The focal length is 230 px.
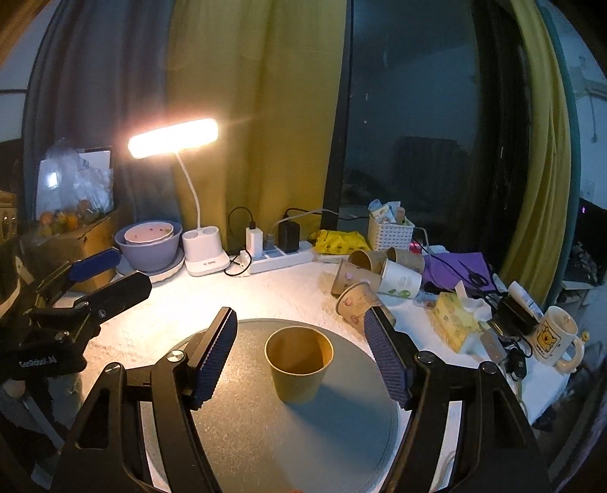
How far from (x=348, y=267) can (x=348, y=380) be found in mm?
210

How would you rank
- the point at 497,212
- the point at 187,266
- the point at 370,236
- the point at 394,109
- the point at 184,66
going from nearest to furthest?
the point at 184,66 → the point at 187,266 → the point at 370,236 → the point at 394,109 → the point at 497,212

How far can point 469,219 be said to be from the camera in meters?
0.94

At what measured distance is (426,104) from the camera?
0.71 m

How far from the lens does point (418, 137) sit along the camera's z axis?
74.5 cm

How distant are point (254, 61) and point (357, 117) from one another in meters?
0.39

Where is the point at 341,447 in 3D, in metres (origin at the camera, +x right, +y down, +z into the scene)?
(0.043, 0.211, 0.177)

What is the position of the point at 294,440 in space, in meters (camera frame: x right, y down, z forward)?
(-0.007, 0.203, 0.185)

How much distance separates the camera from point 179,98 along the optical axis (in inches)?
14.04

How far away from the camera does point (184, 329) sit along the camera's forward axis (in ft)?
1.06

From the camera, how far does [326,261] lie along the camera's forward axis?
1.861ft

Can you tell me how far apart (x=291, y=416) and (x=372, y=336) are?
7.56 inches

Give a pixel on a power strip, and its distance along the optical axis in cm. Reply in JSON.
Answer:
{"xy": [281, 258], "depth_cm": 53.2}

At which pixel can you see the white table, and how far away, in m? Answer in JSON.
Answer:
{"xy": [235, 296], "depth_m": 0.428}

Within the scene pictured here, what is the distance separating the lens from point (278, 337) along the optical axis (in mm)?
241

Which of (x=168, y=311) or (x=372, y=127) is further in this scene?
(x=372, y=127)

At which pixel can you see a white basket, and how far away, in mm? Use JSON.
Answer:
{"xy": [391, 233], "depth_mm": 526}

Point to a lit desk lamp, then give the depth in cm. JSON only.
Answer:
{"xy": [173, 138], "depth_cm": 30.6}

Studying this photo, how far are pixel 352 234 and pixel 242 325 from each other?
35.9cm

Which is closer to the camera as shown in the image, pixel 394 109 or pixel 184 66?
pixel 184 66

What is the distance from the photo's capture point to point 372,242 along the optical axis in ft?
1.86

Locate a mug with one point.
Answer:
(554, 338)

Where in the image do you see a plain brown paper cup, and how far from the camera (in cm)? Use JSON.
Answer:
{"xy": [299, 365], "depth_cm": 26.4}
